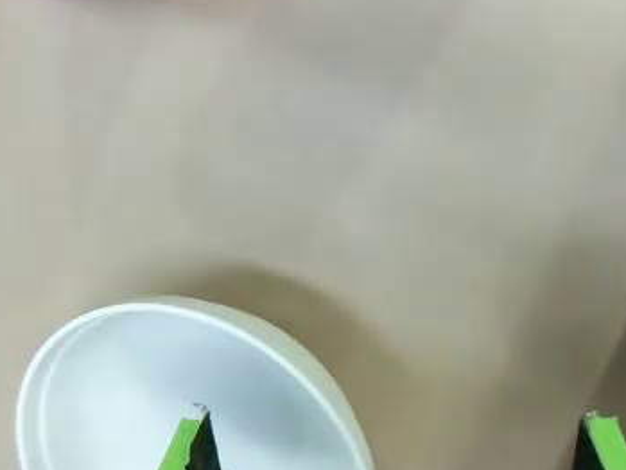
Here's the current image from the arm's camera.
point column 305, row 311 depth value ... 20.5 centimetres
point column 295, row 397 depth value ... 20.7 centimetres
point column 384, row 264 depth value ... 19.6 centimetres
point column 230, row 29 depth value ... 19.7 centimetres
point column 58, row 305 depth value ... 23.0 centimetres
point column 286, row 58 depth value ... 19.4 centimetres
